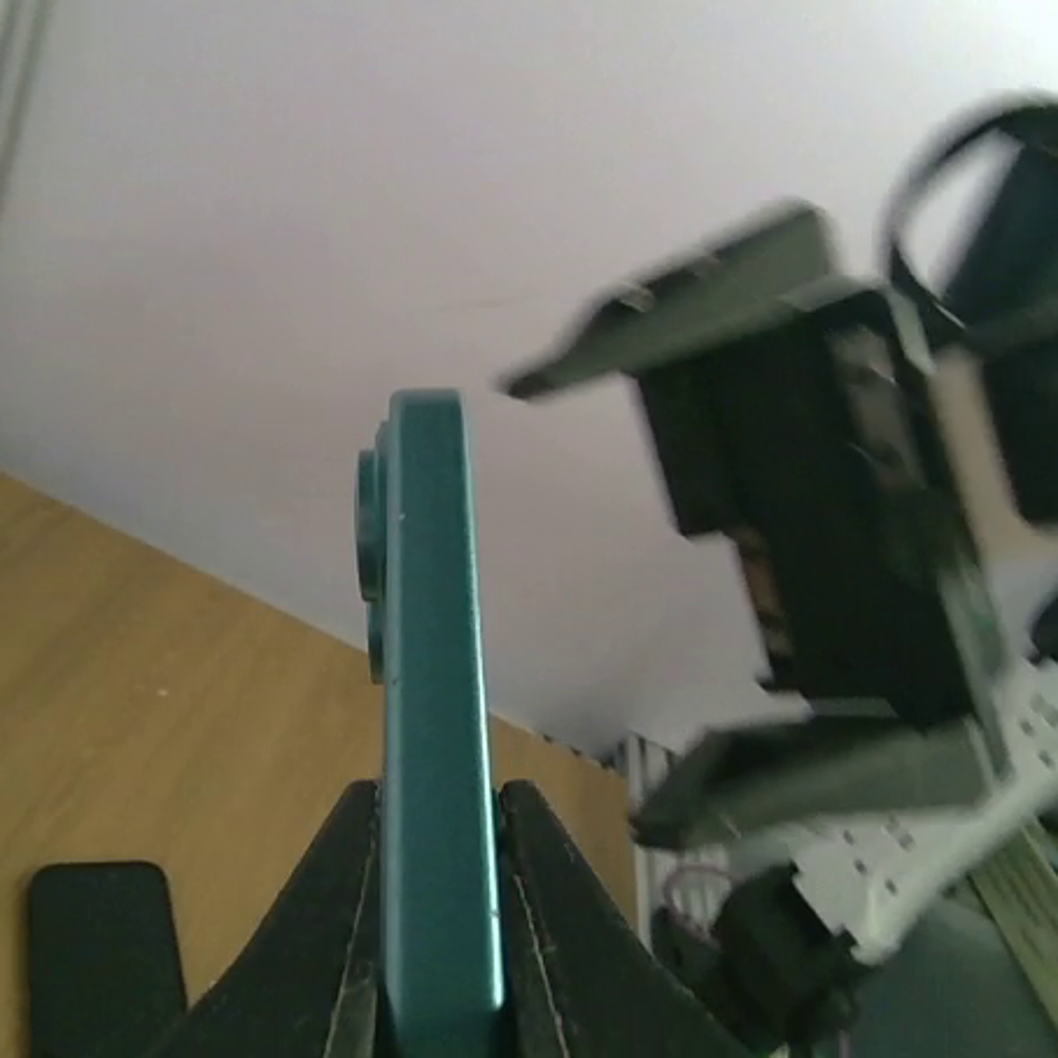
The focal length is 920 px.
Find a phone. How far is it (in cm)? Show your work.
Position in the image: (108, 998)
Edges: (26, 962), (178, 957)
Apparent size = √((178 − 26)² + (962 − 957)²) = 152 px
Physical size ≈ 7.5 cm
Depth = focal length × physical size ÷ apparent size = 920 × 7.5 ÷ 152 = 45.4 cm
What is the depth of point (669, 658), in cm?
84.9
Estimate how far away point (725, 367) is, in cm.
24.0
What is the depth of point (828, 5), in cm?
62.3
